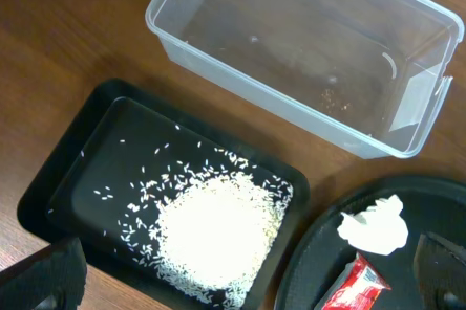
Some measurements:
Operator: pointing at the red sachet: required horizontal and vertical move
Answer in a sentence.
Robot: Shift 11.3 cm right and 26.0 cm down.
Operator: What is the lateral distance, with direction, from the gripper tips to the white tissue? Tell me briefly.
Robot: 13.5 cm right.
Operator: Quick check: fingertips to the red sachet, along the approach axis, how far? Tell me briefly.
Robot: 19.4 cm from the fingertips.
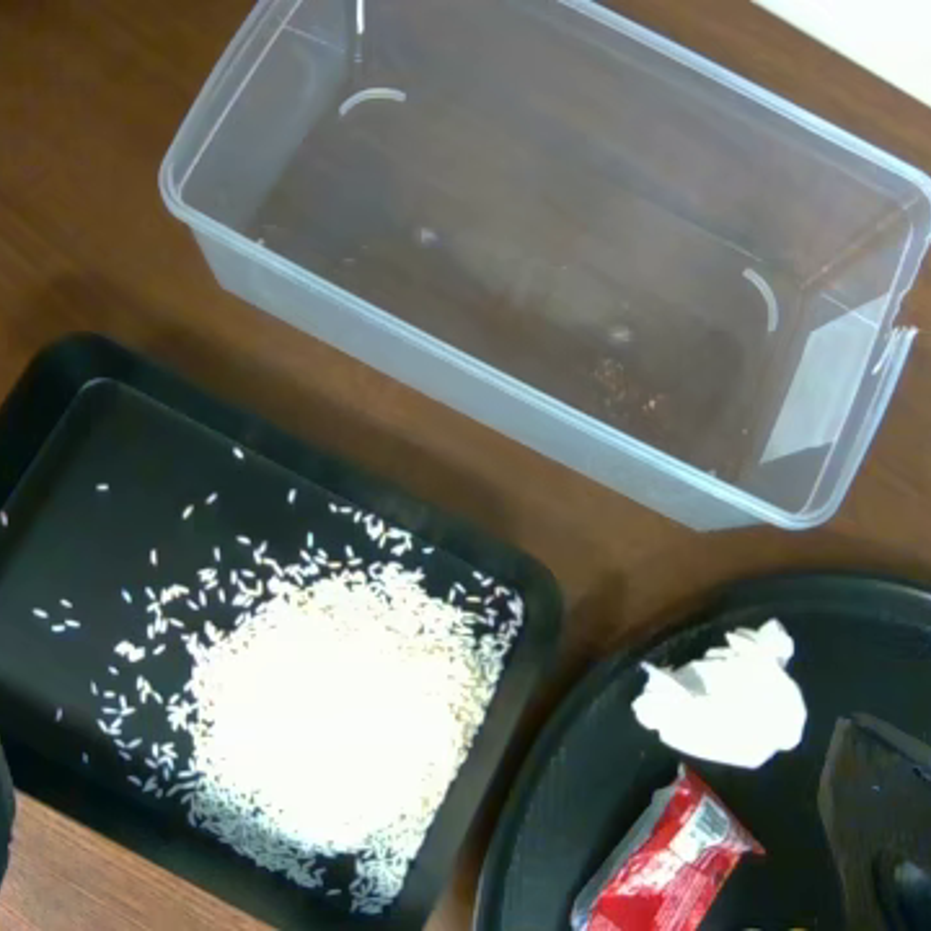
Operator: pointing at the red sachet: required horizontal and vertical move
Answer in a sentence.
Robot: Shift 10.6 cm right and 26.9 cm down.
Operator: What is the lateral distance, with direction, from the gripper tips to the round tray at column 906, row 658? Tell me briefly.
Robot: 24.9 cm right.
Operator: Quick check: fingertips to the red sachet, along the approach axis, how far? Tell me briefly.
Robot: 18.9 cm from the fingertips.
